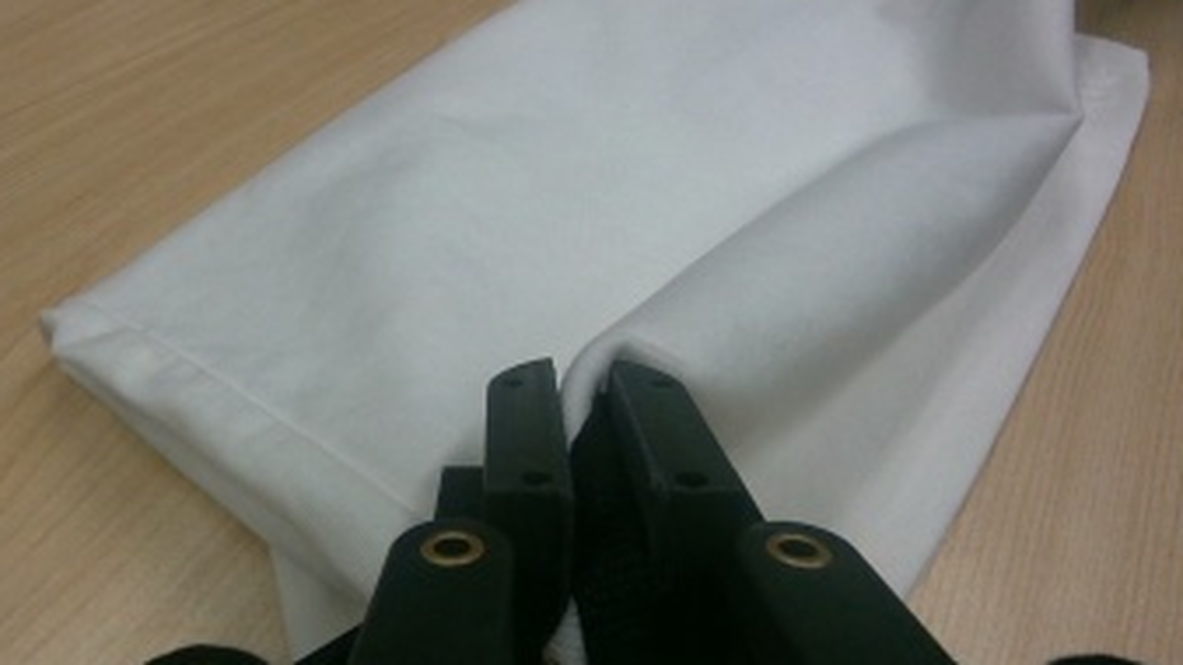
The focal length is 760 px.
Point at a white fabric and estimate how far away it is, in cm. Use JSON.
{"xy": [743, 173], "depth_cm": 21.5}
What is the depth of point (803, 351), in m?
0.14
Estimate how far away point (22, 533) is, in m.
0.16
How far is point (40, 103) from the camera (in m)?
0.26
